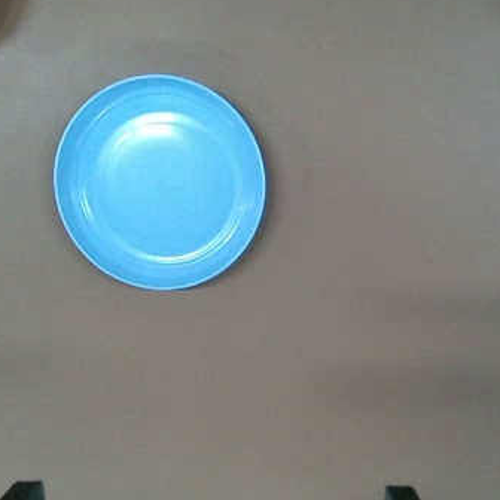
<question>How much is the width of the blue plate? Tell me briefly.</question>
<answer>Around 0.199 metres across.</answer>
